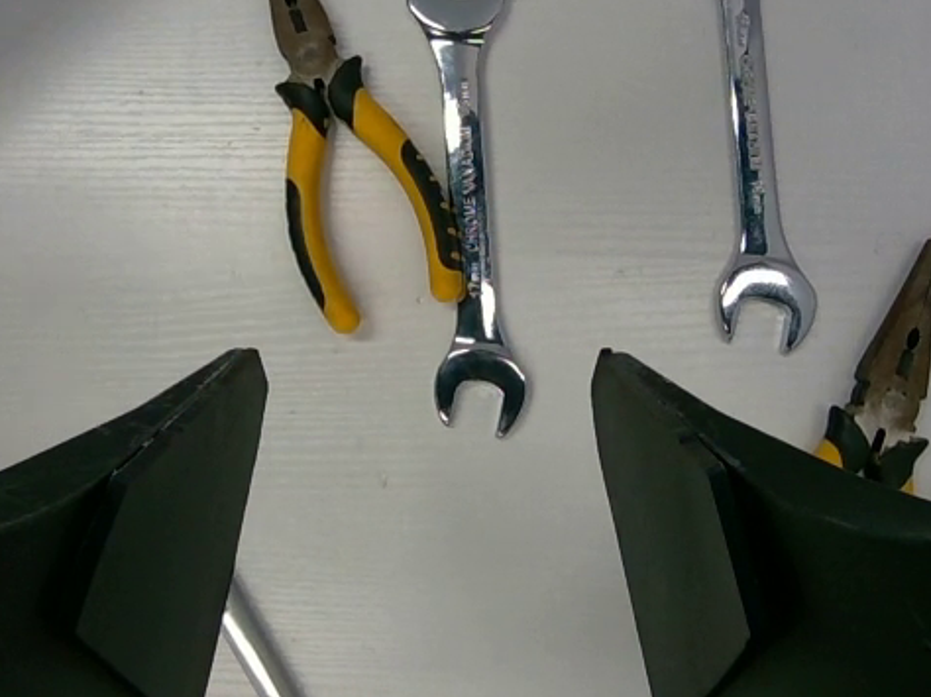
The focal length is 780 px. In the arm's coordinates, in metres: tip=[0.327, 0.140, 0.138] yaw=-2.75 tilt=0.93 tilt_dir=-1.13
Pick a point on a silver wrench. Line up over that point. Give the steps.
Silver wrench: at (466, 185)
Spot straight below the gripper: (455, 344)
Offset right in the image ~ 0.005 m
Offset up in the image ~ 0.059 m
Image right, in the arm's axes = (cos(yaw), sin(yaw)) = (cos(-2.75), sin(-2.75)) = (-0.924, -0.382)
Image up, in the arm's axes = (-sin(yaw), cos(yaw)) = (0.382, -0.924)
Move = offset right * image right + offset up * image up = 0.005 * (-0.924, -0.382) + 0.059 * (0.382, -0.924) = (0.018, -0.056) m
Goal = tip + move = (0.327, 0.140) + (0.018, -0.056) = (0.345, 0.084) m
Length of the move = sqrt(0.018**2 + (-0.056)**2) = 0.059 m
Lined up before moving (within 0.02 m)? 0.059 >= 0.02, so no
